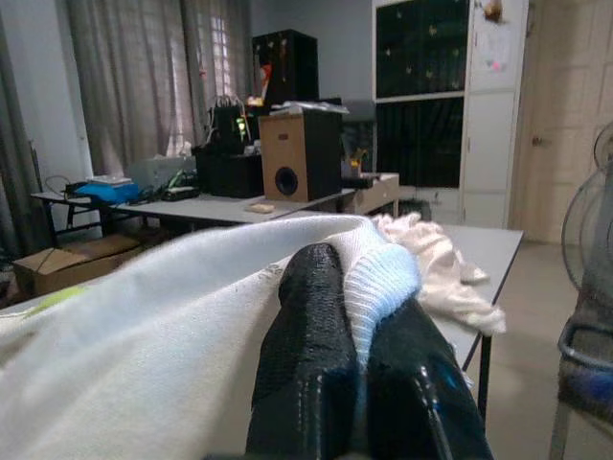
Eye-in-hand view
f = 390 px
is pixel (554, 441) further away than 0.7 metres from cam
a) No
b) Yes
b
